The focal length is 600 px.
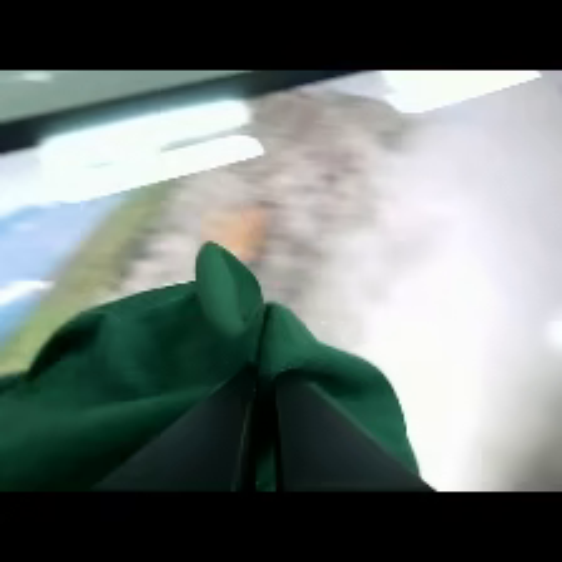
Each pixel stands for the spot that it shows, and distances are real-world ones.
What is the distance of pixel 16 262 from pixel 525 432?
1.431ft

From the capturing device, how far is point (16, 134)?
575 millimetres

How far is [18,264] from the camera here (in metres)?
0.498

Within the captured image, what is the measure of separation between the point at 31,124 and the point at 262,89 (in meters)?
0.244

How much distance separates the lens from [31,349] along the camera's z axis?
0.458 meters

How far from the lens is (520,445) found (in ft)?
1.556

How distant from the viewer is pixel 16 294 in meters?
0.483

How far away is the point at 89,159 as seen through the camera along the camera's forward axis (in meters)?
0.572

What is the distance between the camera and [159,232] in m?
0.538

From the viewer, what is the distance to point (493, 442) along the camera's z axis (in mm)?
473

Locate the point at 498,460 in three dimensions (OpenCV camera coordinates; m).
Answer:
(0.182, 0.131, 0.465)

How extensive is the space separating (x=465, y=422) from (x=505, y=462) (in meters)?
0.041

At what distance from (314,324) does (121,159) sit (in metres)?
0.247

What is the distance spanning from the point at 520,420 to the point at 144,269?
13.13 inches

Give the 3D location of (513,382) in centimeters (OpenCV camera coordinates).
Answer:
(21.0, 7.7, 50.5)

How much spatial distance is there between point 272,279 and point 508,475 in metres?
0.244

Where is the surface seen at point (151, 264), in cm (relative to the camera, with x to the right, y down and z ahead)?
(-9.4, -2.2, 51.7)

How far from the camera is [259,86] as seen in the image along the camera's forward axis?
2.170 feet
